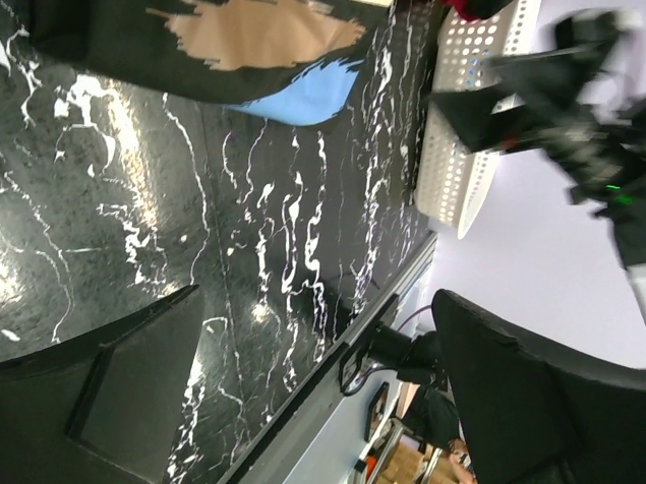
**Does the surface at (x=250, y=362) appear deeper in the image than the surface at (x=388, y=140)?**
no

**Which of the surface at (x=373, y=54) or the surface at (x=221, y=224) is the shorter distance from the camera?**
the surface at (x=221, y=224)

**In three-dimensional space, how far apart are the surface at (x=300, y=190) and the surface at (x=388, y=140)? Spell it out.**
eighteen centimetres

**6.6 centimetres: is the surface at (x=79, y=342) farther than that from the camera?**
yes

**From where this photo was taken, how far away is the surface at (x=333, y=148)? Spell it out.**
thirty-eight centimetres

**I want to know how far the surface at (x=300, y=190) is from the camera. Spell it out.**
thirty-five centimetres

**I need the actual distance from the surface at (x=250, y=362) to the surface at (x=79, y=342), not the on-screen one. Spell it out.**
thirty-one centimetres

